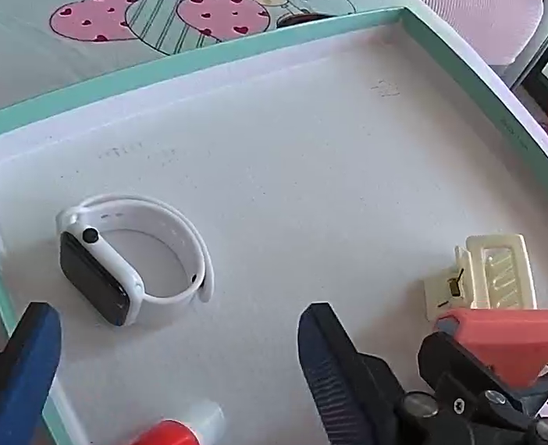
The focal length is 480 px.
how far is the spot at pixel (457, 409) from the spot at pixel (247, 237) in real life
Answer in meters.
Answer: 0.117
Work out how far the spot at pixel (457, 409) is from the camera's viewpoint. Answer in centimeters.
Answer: 13.6
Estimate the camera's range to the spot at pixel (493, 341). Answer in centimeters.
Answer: 16.6
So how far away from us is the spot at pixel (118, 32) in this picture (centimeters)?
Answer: 26.2
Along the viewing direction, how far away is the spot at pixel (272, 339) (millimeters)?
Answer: 193
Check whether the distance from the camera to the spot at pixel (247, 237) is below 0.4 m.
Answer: yes
